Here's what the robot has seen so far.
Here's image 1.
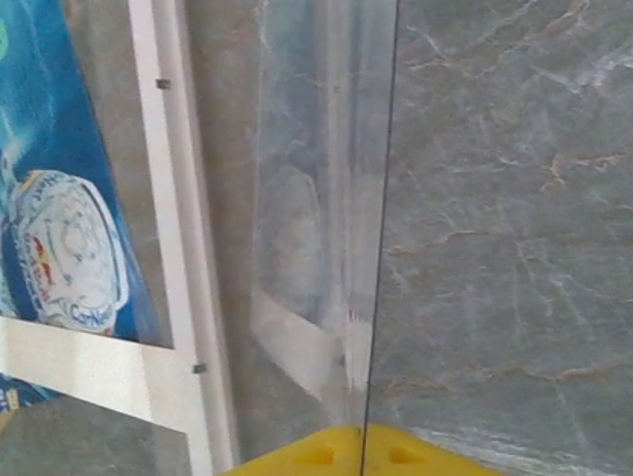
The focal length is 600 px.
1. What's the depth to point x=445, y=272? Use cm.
22.1
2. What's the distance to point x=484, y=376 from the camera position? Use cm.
21.7
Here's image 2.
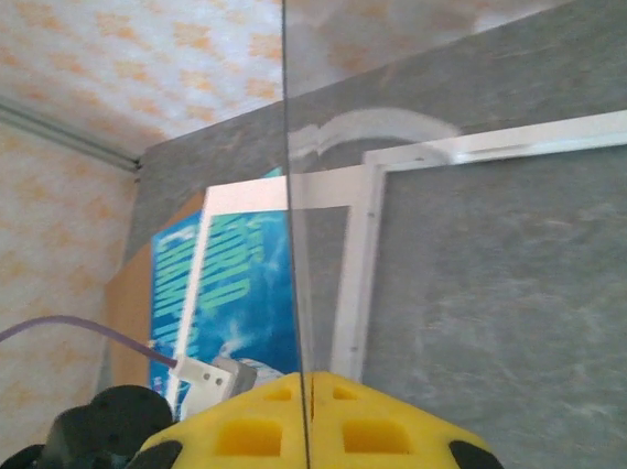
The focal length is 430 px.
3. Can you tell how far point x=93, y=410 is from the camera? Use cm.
27.8
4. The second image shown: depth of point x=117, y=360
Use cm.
72.9
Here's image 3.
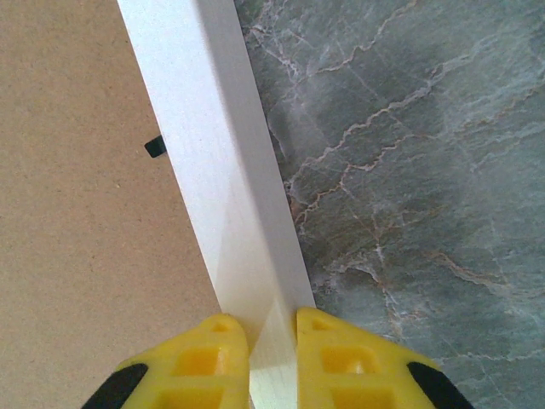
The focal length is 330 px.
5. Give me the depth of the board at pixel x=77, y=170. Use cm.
12.2
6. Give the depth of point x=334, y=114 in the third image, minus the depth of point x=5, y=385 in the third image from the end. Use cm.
-42.6
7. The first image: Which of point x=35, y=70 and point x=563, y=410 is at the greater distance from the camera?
point x=35, y=70
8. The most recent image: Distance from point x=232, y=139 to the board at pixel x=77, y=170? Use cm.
7.9
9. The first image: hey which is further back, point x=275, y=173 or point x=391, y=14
point x=275, y=173
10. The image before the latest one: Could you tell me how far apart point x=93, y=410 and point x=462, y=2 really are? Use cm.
47.9
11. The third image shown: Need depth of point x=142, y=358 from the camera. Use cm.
6.7
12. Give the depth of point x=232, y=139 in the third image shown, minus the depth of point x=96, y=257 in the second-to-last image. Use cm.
-77.9
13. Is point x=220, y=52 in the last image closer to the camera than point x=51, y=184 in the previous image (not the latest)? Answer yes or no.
yes
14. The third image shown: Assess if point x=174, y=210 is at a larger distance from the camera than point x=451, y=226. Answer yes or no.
yes
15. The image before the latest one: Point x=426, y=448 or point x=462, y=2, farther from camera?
point x=462, y=2
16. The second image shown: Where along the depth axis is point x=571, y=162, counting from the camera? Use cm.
37.3
